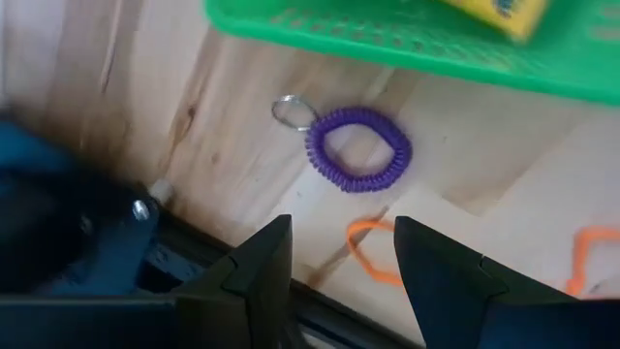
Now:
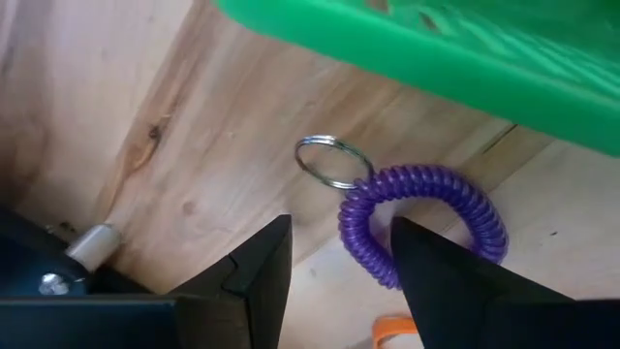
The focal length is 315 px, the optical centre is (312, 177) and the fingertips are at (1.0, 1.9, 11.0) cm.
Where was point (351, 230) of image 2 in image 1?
[314, 156]
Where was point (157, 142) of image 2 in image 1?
[192, 118]
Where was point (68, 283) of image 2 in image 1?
[149, 211]
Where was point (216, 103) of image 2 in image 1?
[225, 86]
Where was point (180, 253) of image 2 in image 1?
[212, 194]
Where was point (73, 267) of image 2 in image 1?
[151, 201]
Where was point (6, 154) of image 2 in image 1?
[105, 138]
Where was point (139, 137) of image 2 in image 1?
[183, 114]
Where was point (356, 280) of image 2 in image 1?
[328, 196]
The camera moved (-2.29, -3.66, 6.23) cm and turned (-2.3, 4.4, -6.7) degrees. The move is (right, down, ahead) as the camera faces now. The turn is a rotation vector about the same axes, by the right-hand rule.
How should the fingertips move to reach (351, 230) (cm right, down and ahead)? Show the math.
In image 1: (314, 156)
Lens distortion: small
Corrected for the turn = (314, 156) rotated by (2.3, -4.4, 6.7) degrees = (293, 142)
Disparity in y = 142 − 230 = -88 px
Pixels from centre = 142 − 177 = -35 px
Depth = (focal length × move down − pixels from centre × move ahead) ÷ disparity = (315 × (-3.66) − (-35) × 6.23) ÷ (-88) = (-1152.9 − (-218.05)) ÷ (-88) = -934.85 ÷ (-88) = 10.6 cm
Right of the camera = (x − centre x) × depth ÷ focal length = (351 − 312) × 10.6 ÷ 315 = 1.3 cm
Down from the camera = (y − centre y) × depth ÷ focal length = (230 − 177) × 10.6 ÷ 315 = 1.8 cm
Offset = (right, down, depth) − fingertips = (1.3, 1.8, 10.6) − (1.0, 1.9, 11.0) = (0.3, -0.1, -0.4) cm
Between the fingers? yes
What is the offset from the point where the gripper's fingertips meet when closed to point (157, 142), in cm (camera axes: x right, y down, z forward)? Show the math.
In image 1: (192, 118)
Lens distortion: small
Corrected for the turn = (192, 118) rotated by (2.3, -4.4, 6.7) degrees = (171, 87)
Disparity in y = 87 − 142 = -55 px
Pixels from centre = 87 − 177 = -90 px
Depth = (focal length × move down − pixels from centre × move ahead) ÷ disparity = (315 × (-3.66) − (-90) × 6.23) ÷ (-55) = (-1152.9 − (-560.7)) ÷ (-55) = -592.2 ÷ (-55) = 10.8 cm
Right of the camera = (x − centre x) × depth ÷ focal length = (157 − 312) × 10.8 ÷ 315 = -5.3 cm
Down from the camera = (y − centre y) × depth ÷ focal length = (142 − 177) × 10.8 ÷ 315 = -1.2 cm
Offset = (right, down, depth) − fingertips = (-5.3, -1.2, 10.8) − (1.0, 1.9, 11.0) = (-6.3, -3.1, -0.2) cm
Between the fingers? no
